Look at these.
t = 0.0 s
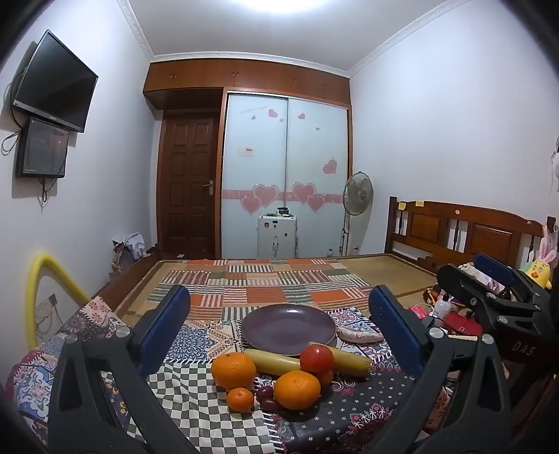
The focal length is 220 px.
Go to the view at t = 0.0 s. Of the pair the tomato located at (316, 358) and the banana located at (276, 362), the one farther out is the banana.
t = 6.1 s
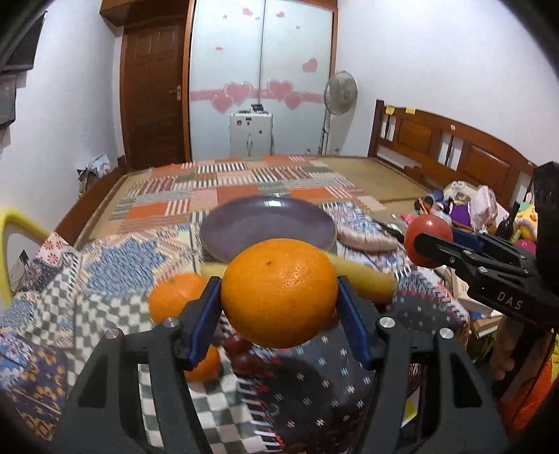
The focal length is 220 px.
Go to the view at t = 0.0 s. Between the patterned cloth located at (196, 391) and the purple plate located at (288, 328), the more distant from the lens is the purple plate.
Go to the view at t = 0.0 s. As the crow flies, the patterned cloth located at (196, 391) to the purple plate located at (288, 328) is 24.2 centimetres.
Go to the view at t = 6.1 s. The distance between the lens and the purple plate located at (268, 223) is 33.9 centimetres.
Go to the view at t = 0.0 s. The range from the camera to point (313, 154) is 235.2 centimetres.
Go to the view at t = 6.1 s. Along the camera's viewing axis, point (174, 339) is 6.6 centimetres out.
